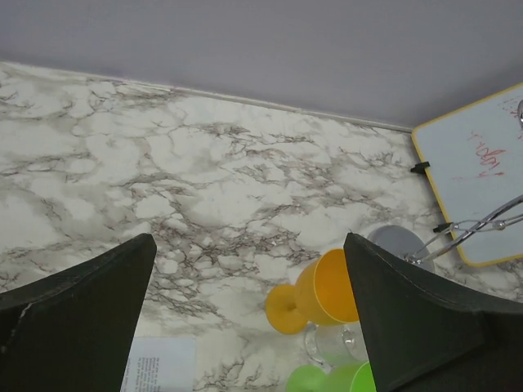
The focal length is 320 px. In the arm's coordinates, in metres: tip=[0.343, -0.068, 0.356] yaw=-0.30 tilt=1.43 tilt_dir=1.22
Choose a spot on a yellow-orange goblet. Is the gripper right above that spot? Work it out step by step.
Yellow-orange goblet: pixel (328, 286)
Where the gripper would land: (171, 338)
Gap right in the picture ~ 0.178 m
Gap up in the picture ~ 0.057 m
Picture right, in the arm's axes = (cos(yaw), sin(yaw)) = (cos(-0.30), sin(-0.30)) = (0.955, -0.296)
Picture up, in the arm's axes = (-sin(yaw), cos(yaw)) = (0.296, 0.955)
Move = gap right * picture right + gap up * picture up = 0.178 * (0.955, -0.296) + 0.057 * (0.296, 0.955) = (0.187, 0.002) m
Target = tip + move = (0.343, -0.068) + (0.187, 0.002) = (0.530, -0.066) m
Distance to move = sqrt(0.187**2 + 0.002**2) = 0.187 m
Lined up (within 0.02 m)? 0.187 >= 0.02, so no
